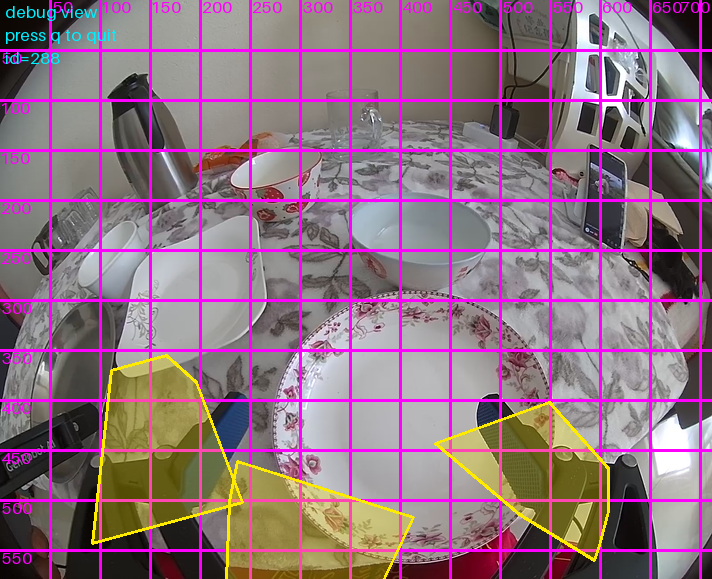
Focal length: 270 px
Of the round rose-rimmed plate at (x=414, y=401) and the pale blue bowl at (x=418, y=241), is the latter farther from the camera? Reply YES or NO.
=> YES
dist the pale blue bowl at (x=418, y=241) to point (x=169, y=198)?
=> 44.1 cm
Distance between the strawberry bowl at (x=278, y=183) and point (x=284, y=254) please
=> 7.6 cm
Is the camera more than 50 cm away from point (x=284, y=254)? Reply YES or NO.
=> NO
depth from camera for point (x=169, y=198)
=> 37.2 cm
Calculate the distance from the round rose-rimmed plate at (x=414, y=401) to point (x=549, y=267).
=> 21.0 cm
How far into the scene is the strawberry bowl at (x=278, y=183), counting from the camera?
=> 24.9 cm
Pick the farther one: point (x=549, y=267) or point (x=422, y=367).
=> point (x=549, y=267)
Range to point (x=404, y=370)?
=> 19.2 cm
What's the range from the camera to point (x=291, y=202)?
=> 27.8 cm
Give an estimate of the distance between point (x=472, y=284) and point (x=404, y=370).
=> 10.6 cm
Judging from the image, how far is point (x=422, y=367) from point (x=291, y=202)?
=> 21.9 cm
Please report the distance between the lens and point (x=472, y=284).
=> 23.5 cm
